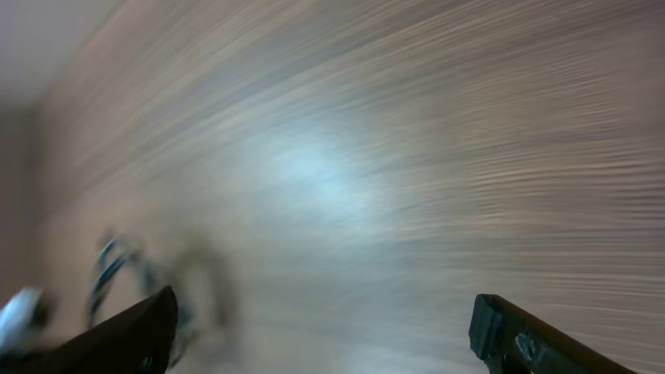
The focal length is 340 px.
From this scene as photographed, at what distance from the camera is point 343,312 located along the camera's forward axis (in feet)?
0.932

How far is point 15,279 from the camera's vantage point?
30.33 inches

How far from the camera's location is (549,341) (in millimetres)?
66

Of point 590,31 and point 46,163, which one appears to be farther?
point 46,163

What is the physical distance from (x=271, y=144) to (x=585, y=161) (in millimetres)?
249

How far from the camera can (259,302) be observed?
0.345m

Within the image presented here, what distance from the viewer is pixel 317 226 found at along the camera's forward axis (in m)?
0.299

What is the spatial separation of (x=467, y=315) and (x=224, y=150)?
0.946ft

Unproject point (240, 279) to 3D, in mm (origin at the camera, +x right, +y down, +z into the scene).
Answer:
(-95, 101, 361)

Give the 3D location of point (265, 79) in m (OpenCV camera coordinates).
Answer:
(-0.064, -0.107, 0.338)

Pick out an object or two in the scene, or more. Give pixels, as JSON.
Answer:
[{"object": "cables", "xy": [106, 275]}]

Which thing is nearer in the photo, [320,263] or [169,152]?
[320,263]

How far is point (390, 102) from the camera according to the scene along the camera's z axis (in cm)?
25.7

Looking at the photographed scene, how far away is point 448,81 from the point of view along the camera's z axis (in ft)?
0.757

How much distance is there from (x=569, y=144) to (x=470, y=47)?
0.087m

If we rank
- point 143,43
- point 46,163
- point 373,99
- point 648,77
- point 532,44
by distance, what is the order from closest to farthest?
1. point 648,77
2. point 532,44
3. point 373,99
4. point 143,43
5. point 46,163

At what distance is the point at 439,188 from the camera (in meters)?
0.235

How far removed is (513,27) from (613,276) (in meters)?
0.155
